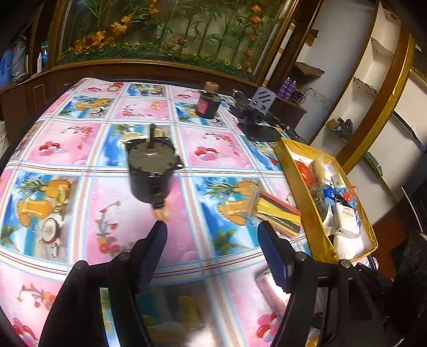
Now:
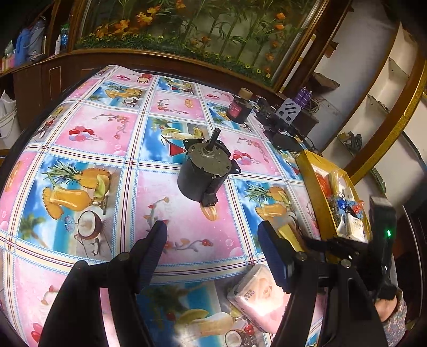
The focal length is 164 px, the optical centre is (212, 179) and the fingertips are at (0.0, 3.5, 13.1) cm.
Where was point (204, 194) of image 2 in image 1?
[151, 195]
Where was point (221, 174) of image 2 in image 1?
[162, 172]
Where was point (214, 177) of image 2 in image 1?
[153, 175]
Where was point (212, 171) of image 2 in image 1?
[150, 170]
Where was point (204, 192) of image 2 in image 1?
[150, 192]
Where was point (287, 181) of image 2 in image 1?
[261, 173]
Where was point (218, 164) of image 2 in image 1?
[161, 162]
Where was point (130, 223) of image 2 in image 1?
[83, 227]
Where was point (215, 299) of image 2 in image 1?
[164, 306]
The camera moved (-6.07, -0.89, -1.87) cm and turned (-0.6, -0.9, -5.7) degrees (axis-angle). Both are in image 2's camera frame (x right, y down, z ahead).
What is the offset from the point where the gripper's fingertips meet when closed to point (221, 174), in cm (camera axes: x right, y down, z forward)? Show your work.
In image 1: (162, 172)
Lens distortion: small
Without the rotation = (162, 172) rotated by (0.6, 0.9, 5.7) degrees = (166, 166)
Disparity in x = 166 − 221 = -55 px
Pixels from centre = 166 − 212 = -46 px
Depth = (focal length × move right − pixels from centre × move ahead) ÷ disparity = (164 × (-6.07) − (-46) × (-1.87)) ÷ (-55) = (-995.48 − 86.02) ÷ (-55) = -1081.5 ÷ (-55) = 19.7 cm
Right of the camera = (x − centre x) × depth ÷ focal length = (221 − 212) × 19.7 ÷ 164 = 1.1 cm
Down from the camera = (y − centre y) × depth ÷ focal length = (174 − 179) × 19.7 ÷ 164 = -0.6 cm
From the fingertips = (right, down, depth) − fingertips = (1.1, -0.6, 19.7) − (0.0, 3.5, 13.1) = (1.1, -4.1, 6.6) cm
Would closing now pinch that exact spot? no
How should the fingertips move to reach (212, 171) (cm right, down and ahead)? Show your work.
In image 1: (150, 170)
Lens distortion: small
Without the rotation = (150, 170) rotated by (0.6, 0.9, 5.7) degrees = (154, 162)
Disparity in x = 154 − 212 = -58 px
Pixels from centre = 154 − 212 = -58 px
Depth = (focal length × move right − pixels from centre × move ahead) ÷ disparity = (164 × (-6.07) − (-58) × (-1.87)) ÷ (-58) = (-995.48 − 108.46) ÷ (-58) = -1103.94 ÷ (-58) = 19.0 cm
Right of the camera = (x − centre x) × depth ÷ focal length = (212 − 212) × 19.0 ÷ 164 = 0.0 cm
Down from the camera = (y − centre y) × depth ÷ focal length = (171 − 179) × 19.0 ÷ 164 = -0.9 cm
From the fingertips = (right, down, depth) − fingertips = (0.0, -0.9, 19.0) − (0.0, 3.5, 13.1) = (0.0, -4.4, 5.9) cm
Would closing now pinch that exact spot? no
